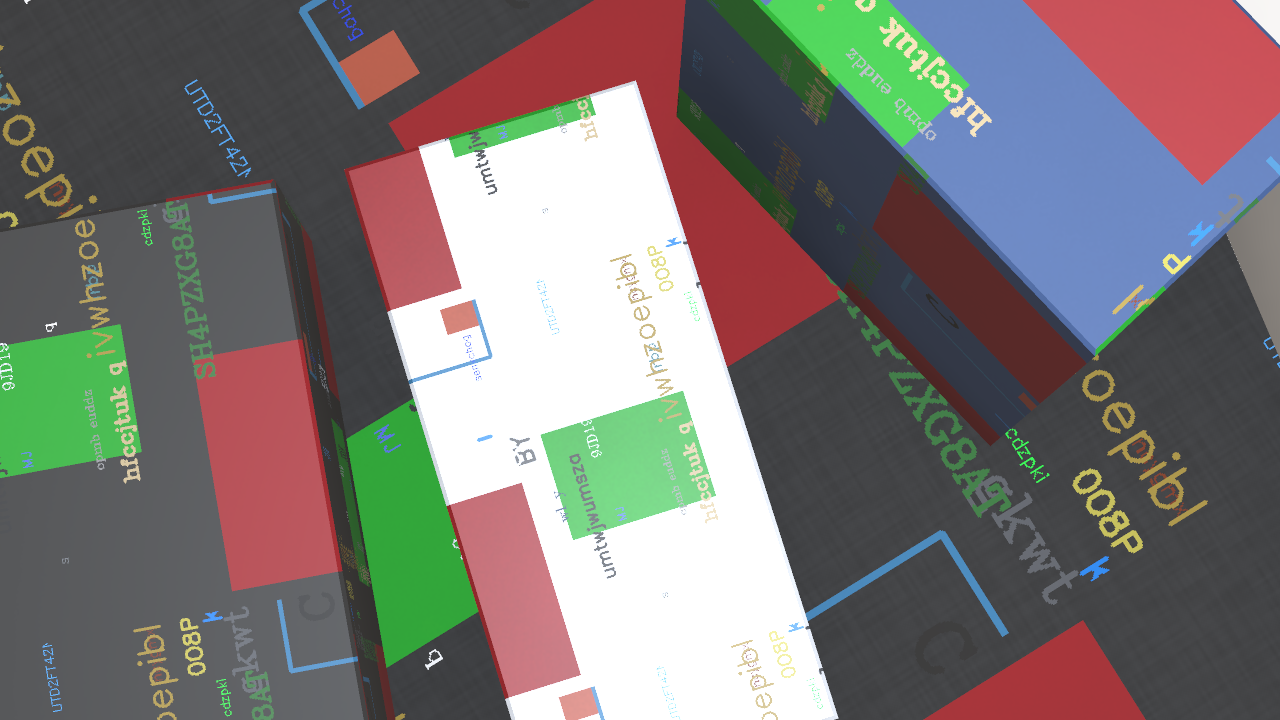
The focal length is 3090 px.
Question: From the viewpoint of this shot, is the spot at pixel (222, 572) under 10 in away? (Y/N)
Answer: N.

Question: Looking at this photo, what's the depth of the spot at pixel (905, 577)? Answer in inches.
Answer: Roughly 26.6 in from the viewpoint.

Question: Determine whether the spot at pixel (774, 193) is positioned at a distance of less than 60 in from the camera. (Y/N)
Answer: Y.

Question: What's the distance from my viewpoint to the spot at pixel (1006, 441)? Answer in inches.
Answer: Around 26.8 in.

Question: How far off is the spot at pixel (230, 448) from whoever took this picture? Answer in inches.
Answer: 23.8 in from the camera.

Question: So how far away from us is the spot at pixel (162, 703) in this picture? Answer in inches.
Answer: The depth is 23.5 in.

